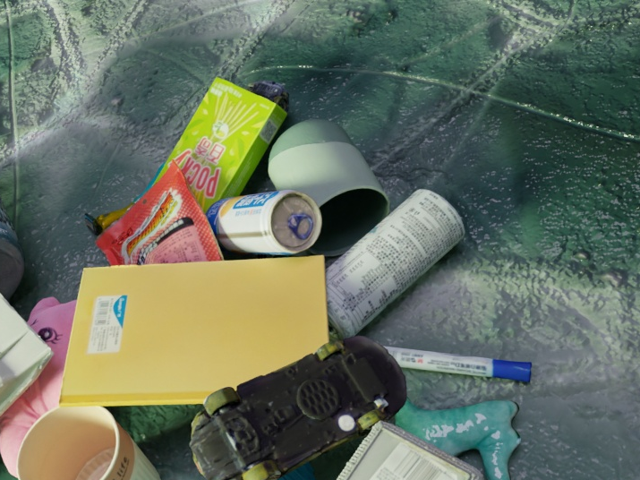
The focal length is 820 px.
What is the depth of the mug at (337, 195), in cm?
75.7
